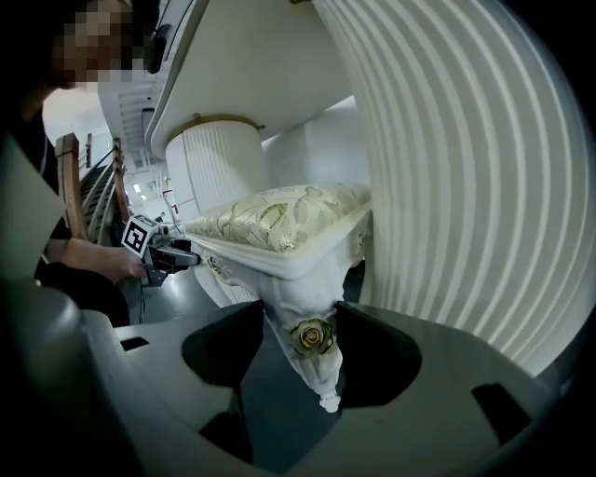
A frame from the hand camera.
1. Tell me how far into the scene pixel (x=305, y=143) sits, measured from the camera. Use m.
approximately 0.52 m
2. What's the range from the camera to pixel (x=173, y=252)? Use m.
approximately 0.23 m
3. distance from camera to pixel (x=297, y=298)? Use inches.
approximately 3 in
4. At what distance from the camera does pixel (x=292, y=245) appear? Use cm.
approximately 9 cm
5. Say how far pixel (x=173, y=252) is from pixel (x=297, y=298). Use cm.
approximately 30 cm
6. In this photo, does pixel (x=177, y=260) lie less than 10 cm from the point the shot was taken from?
no
